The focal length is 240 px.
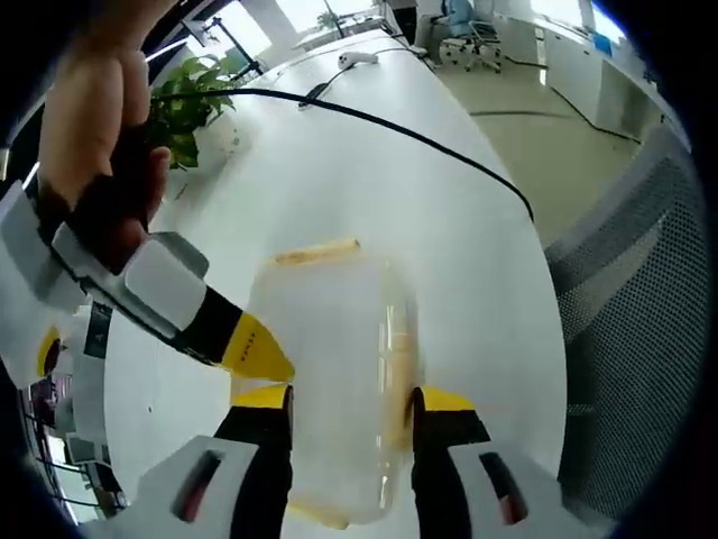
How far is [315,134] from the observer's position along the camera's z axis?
14.60 inches

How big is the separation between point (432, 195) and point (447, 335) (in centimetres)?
14.4

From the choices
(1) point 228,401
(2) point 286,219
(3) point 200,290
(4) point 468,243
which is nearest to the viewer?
(3) point 200,290

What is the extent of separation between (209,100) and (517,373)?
681mm

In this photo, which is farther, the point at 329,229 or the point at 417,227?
the point at 329,229

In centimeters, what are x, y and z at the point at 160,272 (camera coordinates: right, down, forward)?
(-6.5, -0.2, 5.9)

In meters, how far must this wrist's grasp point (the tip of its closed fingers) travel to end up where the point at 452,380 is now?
0.09

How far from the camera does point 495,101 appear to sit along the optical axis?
1.39 metres

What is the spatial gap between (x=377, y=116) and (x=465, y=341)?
365 millimetres

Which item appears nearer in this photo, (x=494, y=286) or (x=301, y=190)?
(x=494, y=286)

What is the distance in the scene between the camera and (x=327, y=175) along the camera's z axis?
307 millimetres

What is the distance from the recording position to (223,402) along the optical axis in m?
0.23

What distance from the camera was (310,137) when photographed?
0.37 m

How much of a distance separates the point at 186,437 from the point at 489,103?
2525 millimetres

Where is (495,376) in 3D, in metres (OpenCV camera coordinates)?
(0.108, 0.077, 0.150)

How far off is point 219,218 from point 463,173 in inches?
15.92

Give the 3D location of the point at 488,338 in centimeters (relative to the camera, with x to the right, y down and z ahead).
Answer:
(10.5, 4.8, 16.4)

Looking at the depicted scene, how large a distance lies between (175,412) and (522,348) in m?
0.46

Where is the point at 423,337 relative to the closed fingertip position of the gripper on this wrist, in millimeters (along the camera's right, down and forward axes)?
(57, -2, 60)

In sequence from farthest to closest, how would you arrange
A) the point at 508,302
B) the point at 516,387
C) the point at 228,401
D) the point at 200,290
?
the point at 228,401, the point at 508,302, the point at 516,387, the point at 200,290

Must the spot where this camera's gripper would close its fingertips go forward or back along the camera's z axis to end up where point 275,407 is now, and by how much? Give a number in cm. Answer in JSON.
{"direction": "back", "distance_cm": 3.7}

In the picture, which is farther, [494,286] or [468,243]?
[468,243]

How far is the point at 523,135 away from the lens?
3.836 ft

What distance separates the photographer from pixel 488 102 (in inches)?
55.17

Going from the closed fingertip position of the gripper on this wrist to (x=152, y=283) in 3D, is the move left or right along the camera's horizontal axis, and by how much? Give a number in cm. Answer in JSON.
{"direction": "left", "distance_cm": 6.4}

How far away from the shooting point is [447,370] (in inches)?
6.59

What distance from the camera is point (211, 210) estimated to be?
1.341 feet
